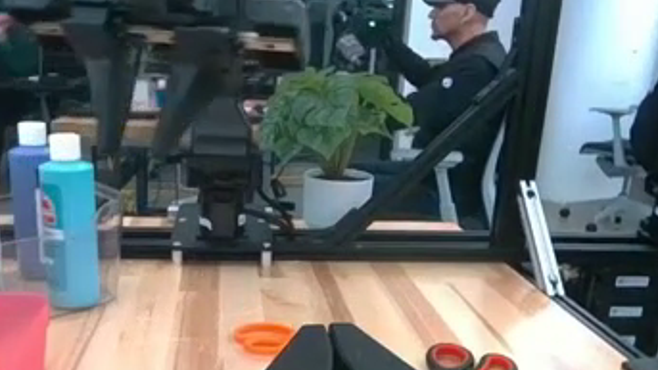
Along the camera's depth axis, how much farther is point [624, 115] than point [563, 363]? No need to be exact.
=> 317 cm
Who's closer to the camera, point [570, 56] or point [586, 271]?
=> point [586, 271]
Roughly how far is point [29, 211] from point [141, 137] in the actual scene? No need to be exact.
=> 132 cm
How far is point [624, 115] to point [586, 271]? No need to be exact.
=> 322 cm
quick q: point [29, 211] under 130 cm from the cam?
=> yes
